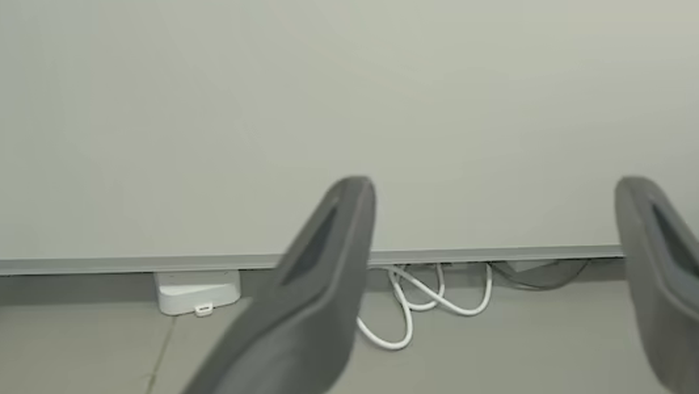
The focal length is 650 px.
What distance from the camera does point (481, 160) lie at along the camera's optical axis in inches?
30.23

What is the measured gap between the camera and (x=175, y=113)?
0.728 m

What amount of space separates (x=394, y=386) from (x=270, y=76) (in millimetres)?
369

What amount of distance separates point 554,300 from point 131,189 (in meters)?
0.542

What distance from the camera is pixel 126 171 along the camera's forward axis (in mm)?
764

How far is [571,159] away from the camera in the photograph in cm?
77.0

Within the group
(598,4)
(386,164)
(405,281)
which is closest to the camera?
(598,4)

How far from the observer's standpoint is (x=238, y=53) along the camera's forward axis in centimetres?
69.2

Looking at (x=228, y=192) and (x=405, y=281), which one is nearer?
(x=228, y=192)

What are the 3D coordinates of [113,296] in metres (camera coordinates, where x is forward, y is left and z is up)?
(0.890, 0.280, -0.119)

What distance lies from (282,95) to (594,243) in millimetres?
456

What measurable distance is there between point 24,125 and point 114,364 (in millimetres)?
271

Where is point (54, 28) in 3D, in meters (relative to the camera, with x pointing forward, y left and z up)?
(0.679, 0.273, 0.162)

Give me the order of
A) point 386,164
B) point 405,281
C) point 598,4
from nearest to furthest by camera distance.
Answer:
point 598,4, point 386,164, point 405,281

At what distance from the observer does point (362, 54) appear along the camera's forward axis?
2.277ft

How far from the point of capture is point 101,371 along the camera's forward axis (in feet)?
2.581

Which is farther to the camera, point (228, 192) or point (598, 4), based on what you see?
point (228, 192)

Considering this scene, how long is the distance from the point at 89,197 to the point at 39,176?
2.01 inches

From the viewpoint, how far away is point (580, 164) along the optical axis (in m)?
0.774

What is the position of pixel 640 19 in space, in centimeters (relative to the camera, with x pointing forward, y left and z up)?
(67.2, -32.8, 20.4)

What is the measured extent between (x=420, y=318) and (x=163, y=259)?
314mm

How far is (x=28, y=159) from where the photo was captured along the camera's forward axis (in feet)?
2.473
